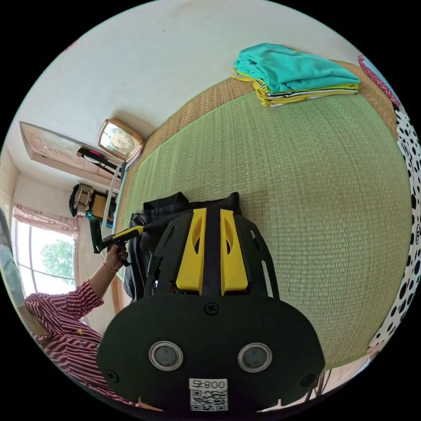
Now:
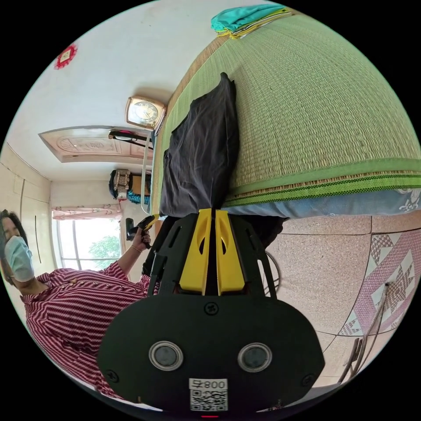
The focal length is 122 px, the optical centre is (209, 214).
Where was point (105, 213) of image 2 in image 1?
[61, 228]
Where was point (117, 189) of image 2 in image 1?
[77, 208]
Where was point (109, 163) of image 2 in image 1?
[74, 176]
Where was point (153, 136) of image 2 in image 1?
[123, 167]
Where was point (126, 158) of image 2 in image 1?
[92, 175]
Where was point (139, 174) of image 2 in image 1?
[104, 195]
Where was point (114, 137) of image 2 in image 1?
[82, 156]
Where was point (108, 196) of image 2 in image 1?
[67, 210]
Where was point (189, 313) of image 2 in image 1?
on the gripper
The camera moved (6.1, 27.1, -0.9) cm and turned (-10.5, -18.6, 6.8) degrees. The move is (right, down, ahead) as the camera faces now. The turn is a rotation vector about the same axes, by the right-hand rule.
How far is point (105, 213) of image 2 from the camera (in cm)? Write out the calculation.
Same point in image 1: (61, 228)
Lens distortion: too large to triangulate
Estimated depth: about 204.3 cm
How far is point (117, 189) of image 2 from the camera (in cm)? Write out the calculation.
Same point in image 1: (77, 208)
Lens distortion: too large to triangulate
Estimated depth: about 169.8 cm
